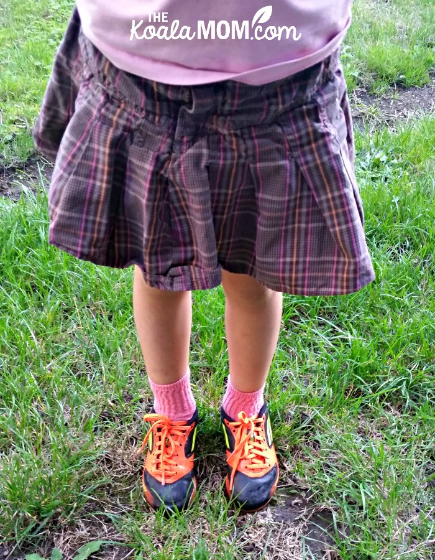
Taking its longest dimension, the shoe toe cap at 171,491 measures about 6 cm.
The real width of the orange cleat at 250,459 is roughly 7 cm.
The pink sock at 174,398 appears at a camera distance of 128 cm.
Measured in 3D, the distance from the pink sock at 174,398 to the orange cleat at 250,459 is 14 cm.
